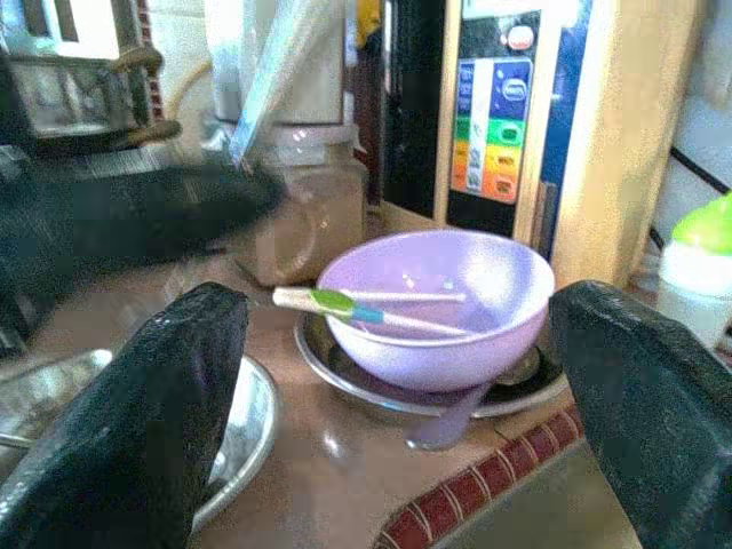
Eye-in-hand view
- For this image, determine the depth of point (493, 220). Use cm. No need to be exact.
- It's 36 centimetres away.
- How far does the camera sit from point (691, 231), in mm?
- Close to 299 millimetres.
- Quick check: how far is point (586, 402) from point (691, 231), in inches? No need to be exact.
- They're about 11 inches apart.
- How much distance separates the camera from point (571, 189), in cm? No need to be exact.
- Point (571, 189) sits about 30 centimetres away.
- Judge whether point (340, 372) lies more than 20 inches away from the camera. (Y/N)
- N
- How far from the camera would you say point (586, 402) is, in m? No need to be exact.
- Somewhere near 0.09 metres.
